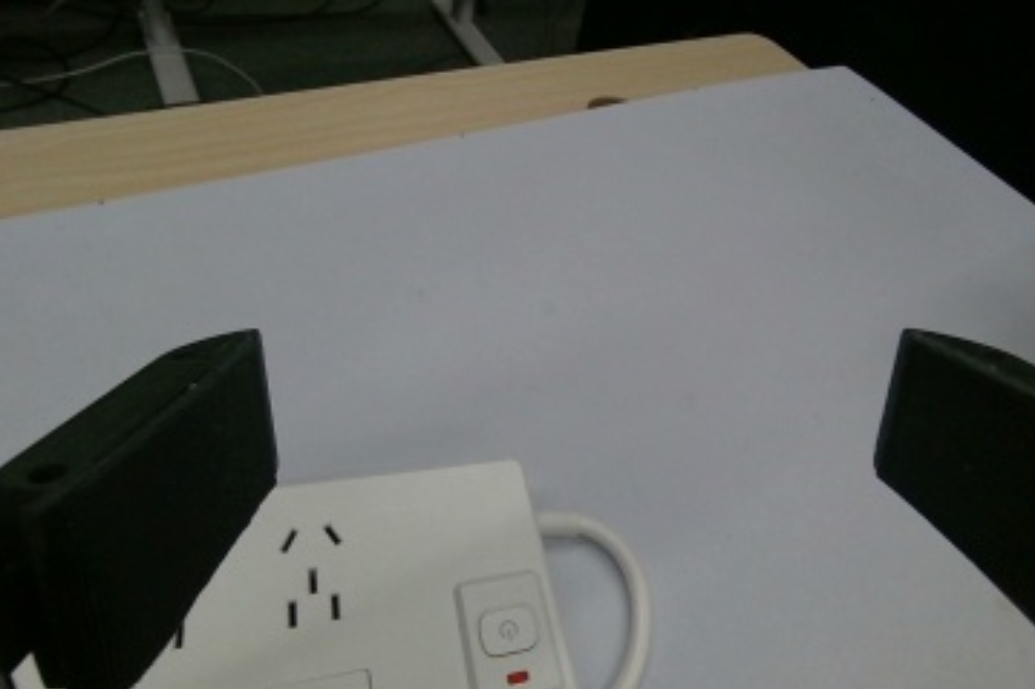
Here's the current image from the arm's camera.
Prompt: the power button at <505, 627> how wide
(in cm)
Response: In reality, the power button at <505, 627> is 1.6 centimetres wide.

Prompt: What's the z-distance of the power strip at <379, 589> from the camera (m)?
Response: The estimated depth of the power strip at <379, 589> from the camera is 0.198 metres.

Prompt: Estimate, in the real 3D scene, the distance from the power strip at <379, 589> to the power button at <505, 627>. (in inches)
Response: The Euclidean distance from the power strip at <379, 589> to the power button at <505, 627> measures 1.6 inches.

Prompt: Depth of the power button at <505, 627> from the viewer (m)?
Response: The power button at <505, 627> appears at a camera distance of 0.197 metres.

